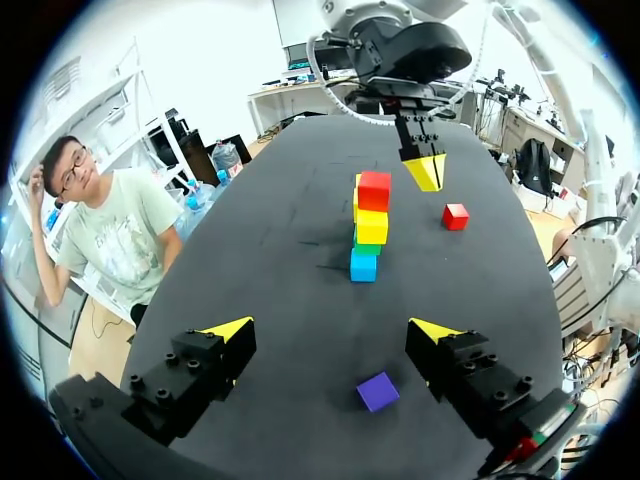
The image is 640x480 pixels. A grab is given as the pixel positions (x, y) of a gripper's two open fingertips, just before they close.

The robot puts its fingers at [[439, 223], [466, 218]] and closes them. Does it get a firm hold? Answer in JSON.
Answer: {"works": true}

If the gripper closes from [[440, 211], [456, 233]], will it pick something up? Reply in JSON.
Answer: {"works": true}

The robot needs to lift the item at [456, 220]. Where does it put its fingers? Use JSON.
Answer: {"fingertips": [[432, 219], [471, 218]]}

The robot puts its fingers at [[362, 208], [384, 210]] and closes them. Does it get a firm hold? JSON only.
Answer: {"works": false, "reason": "too_narrow"}

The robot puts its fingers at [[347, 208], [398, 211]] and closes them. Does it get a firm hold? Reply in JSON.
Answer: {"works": true}

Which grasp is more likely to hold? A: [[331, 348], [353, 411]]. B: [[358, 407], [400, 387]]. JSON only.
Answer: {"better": "B", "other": "slips"}

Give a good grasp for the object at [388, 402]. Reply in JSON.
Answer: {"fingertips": [[352, 403], [399, 379]]}

